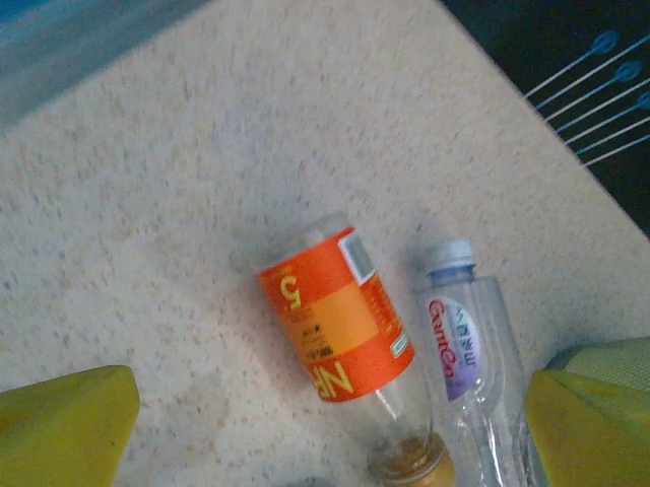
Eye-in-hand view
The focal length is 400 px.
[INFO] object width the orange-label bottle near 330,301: 5 cm.
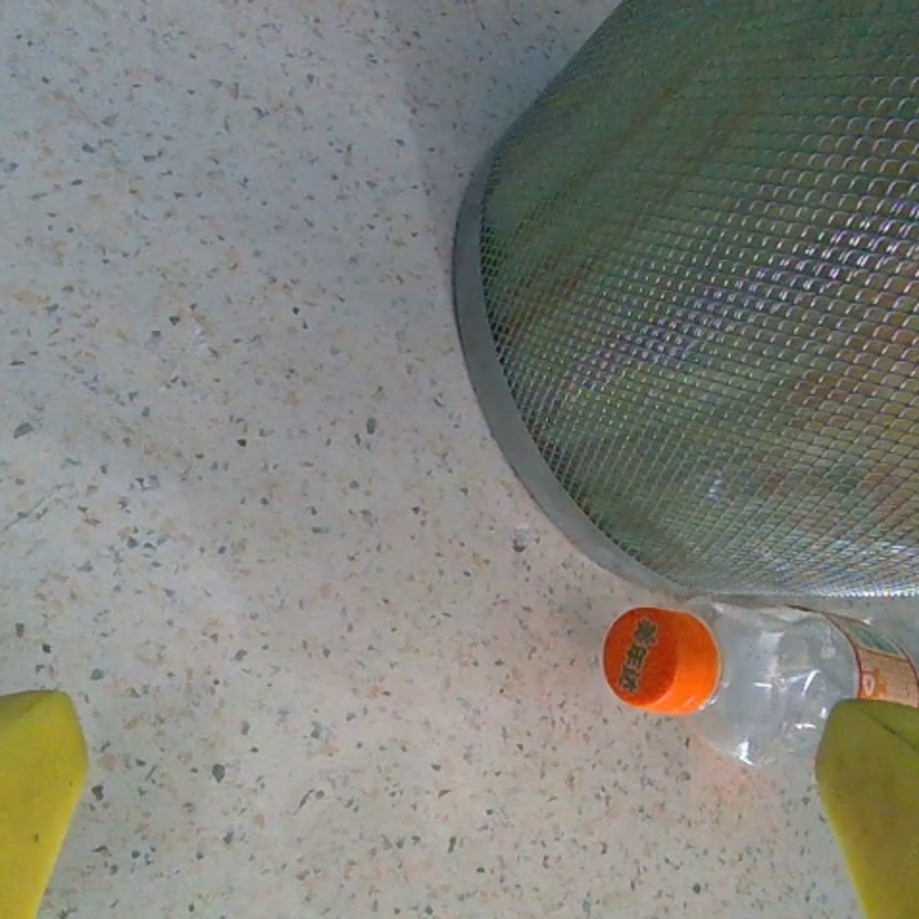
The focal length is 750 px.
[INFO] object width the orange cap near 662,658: 3 cm.
